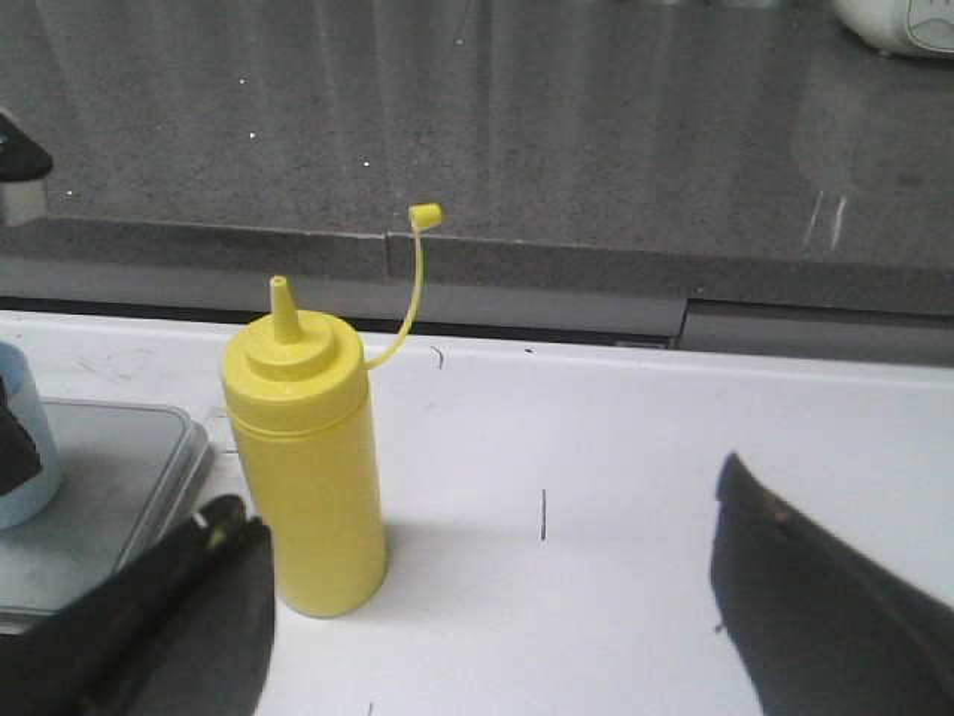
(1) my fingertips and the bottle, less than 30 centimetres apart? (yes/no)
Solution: yes
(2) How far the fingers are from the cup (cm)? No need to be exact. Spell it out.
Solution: thirty-seven centimetres
